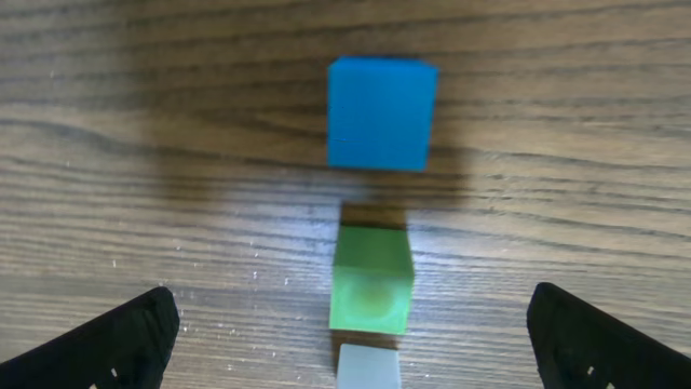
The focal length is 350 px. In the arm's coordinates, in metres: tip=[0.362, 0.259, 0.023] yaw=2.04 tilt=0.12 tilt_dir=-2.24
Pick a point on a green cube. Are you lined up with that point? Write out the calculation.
Green cube: at (371, 282)
Where the gripper would land: (347, 280)
Offset right in the image: about 0.008 m
Offset up in the image: about 0.000 m
Image right, in the arm's axes = (cos(yaw), sin(yaw)) = (cos(2.04), sin(2.04)) = (-0.452, 0.892)
Image up, in the arm's axes = (-sin(yaw), cos(yaw)) = (-0.892, -0.452)
Move = offset right * image right + offset up * image up = 0.008 * (-0.452, 0.892) + 0.000 * (-0.892, -0.452) = (-0.004, 0.007) m
Goal = tip + move = (0.362, 0.259) + (-0.004, 0.007) = (0.358, 0.266) m
Length of the move = sqrt((-0.004)^2 + 0.007^2) = 0.008 m
Lined up (within 0.02 m)? 0.008 < 0.02, so yes
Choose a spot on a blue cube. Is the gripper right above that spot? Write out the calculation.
Blue cube: at (382, 113)
Where the gripper would land: (347, 280)
Offset right in the image: about 0.007 m
Offset up in the image: about 0.052 m
Image right, in the arm's axes = (cos(yaw), sin(yaw)) = (cos(2.04), sin(2.04)) = (-0.452, 0.892)
Image up, in the arm's axes = (-sin(yaw), cos(yaw)) = (-0.892, -0.452)
Move = offset right * image right + offset up * image up = 0.007 * (-0.452, 0.892) + 0.052 * (-0.892, -0.452) = (-0.050, -0.017) m
Goal = tip + move = (0.362, 0.259) + (-0.050, -0.017) = (0.312, 0.242) m
Length of the move = sqrt((-0.050)^2 + (-0.017)^2) = 0.053 m
Lined up (within 0.02 m)? 0.053 >= 0.02, so no
